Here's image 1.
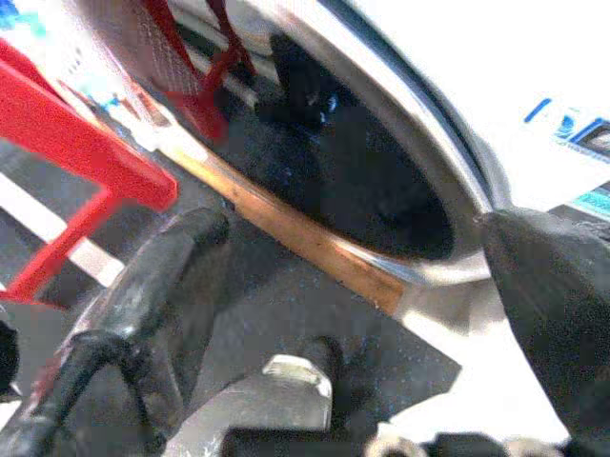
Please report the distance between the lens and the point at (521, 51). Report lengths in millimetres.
144 mm
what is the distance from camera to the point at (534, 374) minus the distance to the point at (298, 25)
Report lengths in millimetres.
-95 mm
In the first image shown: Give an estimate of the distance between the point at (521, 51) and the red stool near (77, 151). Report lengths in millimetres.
513 mm
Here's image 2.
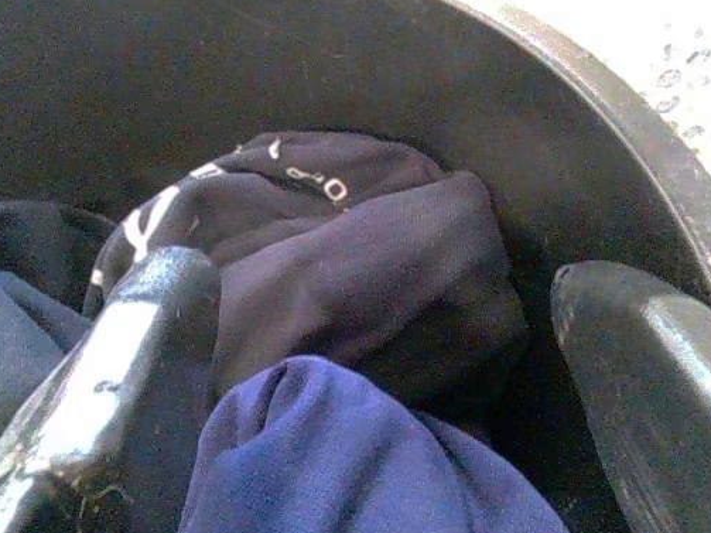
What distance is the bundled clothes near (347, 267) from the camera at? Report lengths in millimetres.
165 mm
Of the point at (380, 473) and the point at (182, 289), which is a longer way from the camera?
the point at (380, 473)
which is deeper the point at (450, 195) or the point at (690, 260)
the point at (450, 195)
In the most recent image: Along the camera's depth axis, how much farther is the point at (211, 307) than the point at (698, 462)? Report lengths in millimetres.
33 mm
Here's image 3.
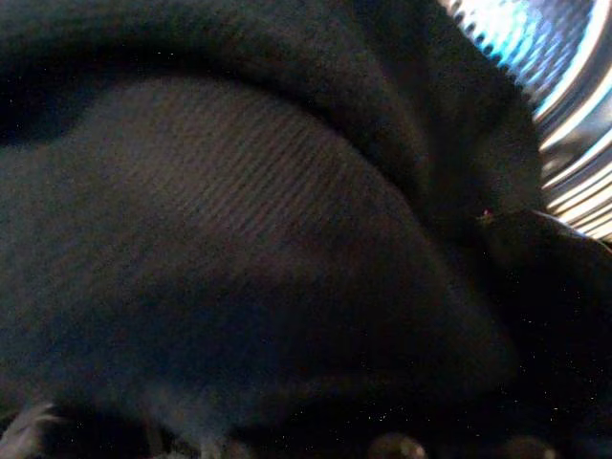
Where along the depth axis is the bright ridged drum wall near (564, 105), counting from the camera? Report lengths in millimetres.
391 mm
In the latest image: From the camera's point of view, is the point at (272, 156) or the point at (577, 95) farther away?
the point at (577, 95)
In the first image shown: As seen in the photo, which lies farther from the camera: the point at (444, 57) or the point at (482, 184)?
the point at (482, 184)
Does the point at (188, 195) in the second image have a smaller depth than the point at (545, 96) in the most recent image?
yes
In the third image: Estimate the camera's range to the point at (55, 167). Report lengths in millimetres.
54 mm
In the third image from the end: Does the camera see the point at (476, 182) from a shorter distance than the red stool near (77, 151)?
yes
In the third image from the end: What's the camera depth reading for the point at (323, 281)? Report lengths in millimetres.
633 mm
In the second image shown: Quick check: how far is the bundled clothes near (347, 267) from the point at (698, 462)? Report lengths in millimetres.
110 mm
